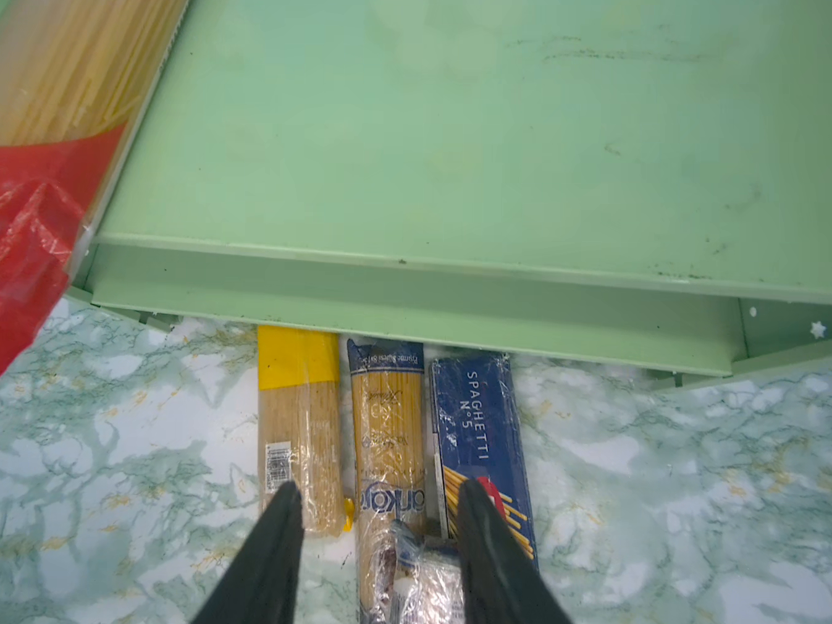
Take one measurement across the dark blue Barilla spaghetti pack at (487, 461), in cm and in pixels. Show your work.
Physical size ≈ 7.0 cm
Endpoints: (441, 467), (523, 457)
Apparent size = √((523 - 441)² + (467 - 457)²) = 83 px
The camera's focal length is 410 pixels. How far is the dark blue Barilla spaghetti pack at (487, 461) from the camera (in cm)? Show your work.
Distance from the camera = focal length · physical size / apparent size = 410 · 7.0 / 83 = 34.6 cm
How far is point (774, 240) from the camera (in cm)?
14.7
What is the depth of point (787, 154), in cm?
15.7
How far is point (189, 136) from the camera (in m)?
0.194
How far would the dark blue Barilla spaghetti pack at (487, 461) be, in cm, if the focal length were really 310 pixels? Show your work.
Distance from the camera = focal length · physical size / apparent size = 310 · 7.0 / 83 = 26.1 cm
